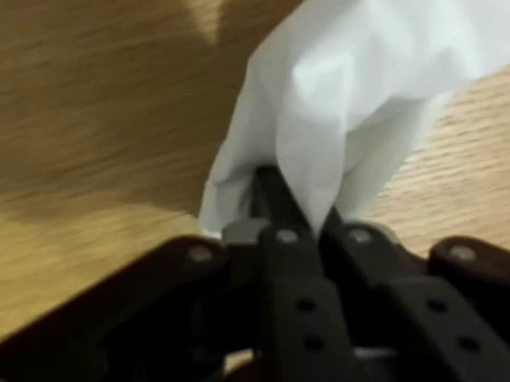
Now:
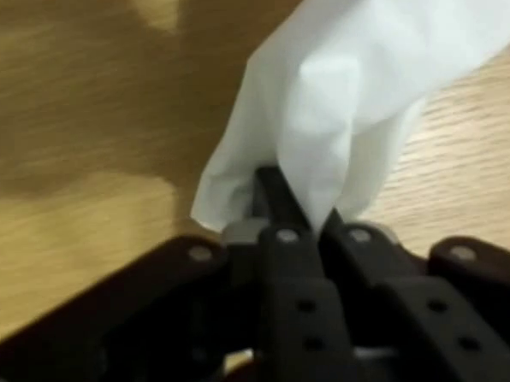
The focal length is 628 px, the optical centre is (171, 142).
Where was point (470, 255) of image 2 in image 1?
on the gripper
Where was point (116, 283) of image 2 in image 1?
on the gripper
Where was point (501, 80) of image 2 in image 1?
hidden
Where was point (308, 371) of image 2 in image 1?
on the gripper
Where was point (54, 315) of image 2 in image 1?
on the gripper
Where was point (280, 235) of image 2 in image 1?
on the gripper
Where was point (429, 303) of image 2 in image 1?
on the gripper
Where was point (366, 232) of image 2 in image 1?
on the gripper
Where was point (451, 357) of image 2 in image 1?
on the gripper
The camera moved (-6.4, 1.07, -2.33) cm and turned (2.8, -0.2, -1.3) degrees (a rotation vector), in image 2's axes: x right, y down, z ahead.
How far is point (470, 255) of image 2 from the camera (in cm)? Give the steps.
Match in image 1: it moves with the camera, so can't triangulate
Depth ≈ 11.8 cm
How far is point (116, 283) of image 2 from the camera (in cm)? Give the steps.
Match in image 1: it moves with the camera, so can't triangulate
Depth ≈ 11.0 cm
